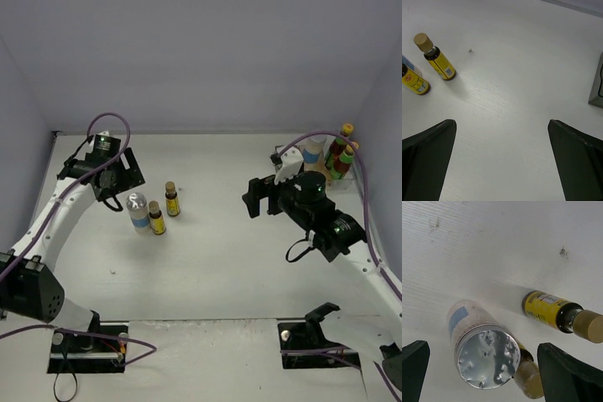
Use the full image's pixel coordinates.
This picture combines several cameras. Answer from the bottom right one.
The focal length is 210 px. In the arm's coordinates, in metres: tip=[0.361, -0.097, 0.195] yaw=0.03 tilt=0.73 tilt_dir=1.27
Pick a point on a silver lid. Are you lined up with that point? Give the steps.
Silver lid: pixel (487, 359)
Where the gripper would land if lowered vertically: (474, 335)
Error right in the picture ≈ 0.010 m
Error up in the picture ≈ -0.021 m
Picture right, in the arm's axes = (cos(yaw), sin(yaw)) = (cos(0.03), sin(0.03)) = (1.000, 0.030)
Picture up, in the arm's axes = (-sin(yaw), cos(yaw)) = (-0.030, 1.000)
Move = error right × picture right + error up × picture up = 0.010 × (1.000, 0.030) + (-0.021) × (-0.030, 1.000) = (0.011, -0.021) m
New position = tip + move = (0.361, -0.097) + (0.011, -0.021) = (0.372, -0.118) m
Length of the move = √(0.011² + (-0.021)²) = 0.024 m
Lined up (within 0.02 m)? 0.024 ≥ 0.02, so no
